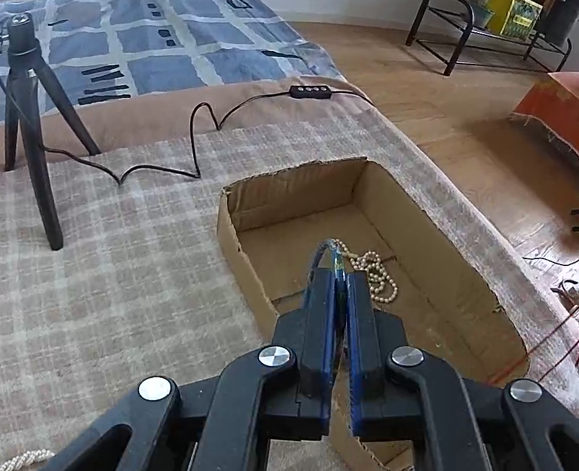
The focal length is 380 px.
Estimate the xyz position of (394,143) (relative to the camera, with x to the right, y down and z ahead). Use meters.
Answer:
(0.149, -0.131, 0.521)

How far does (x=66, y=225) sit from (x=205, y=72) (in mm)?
370

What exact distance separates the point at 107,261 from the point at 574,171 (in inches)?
68.48

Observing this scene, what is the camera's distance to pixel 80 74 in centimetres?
51.8

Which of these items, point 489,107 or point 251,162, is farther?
point 489,107

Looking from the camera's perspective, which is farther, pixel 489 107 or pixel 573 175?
pixel 489 107

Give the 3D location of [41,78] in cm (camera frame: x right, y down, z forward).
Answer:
(-22.7, -12.8, 27.0)

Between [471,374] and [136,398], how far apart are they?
0.319 meters

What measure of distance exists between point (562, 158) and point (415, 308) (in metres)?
1.527

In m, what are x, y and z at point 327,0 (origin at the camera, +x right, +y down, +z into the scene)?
(0.161, -1.154, 1.631)

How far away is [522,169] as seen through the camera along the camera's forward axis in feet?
4.027

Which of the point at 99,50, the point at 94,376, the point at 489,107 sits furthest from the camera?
the point at 489,107

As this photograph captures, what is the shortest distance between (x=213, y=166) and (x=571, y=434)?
41.3 centimetres

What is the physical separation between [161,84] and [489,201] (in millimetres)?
971

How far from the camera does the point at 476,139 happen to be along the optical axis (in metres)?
1.287

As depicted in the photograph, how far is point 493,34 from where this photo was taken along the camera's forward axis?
165.8 cm

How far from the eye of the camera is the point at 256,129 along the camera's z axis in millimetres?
478

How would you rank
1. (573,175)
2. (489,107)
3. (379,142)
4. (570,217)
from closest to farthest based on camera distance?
1. (379,142)
2. (570,217)
3. (573,175)
4. (489,107)

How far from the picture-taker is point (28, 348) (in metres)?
0.249

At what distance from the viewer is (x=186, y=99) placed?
493 millimetres

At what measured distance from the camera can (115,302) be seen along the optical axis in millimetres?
297

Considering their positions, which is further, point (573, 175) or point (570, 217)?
point (573, 175)

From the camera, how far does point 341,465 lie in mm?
250
